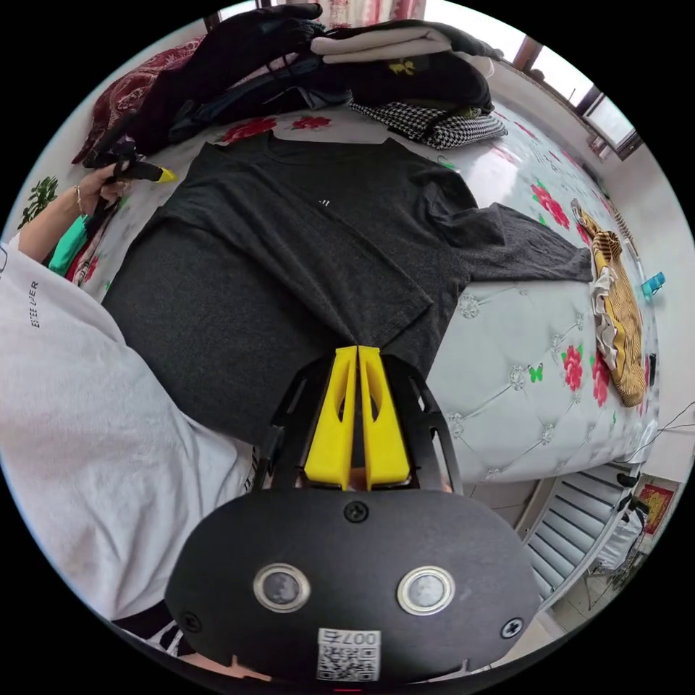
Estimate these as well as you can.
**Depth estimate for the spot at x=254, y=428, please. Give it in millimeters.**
191mm

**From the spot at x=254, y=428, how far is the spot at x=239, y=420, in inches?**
0.7in

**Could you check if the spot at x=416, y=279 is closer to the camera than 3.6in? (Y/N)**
N

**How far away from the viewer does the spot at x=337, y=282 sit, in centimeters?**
19.7cm

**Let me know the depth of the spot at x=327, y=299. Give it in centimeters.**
19.5cm

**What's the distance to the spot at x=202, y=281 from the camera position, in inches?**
7.7in

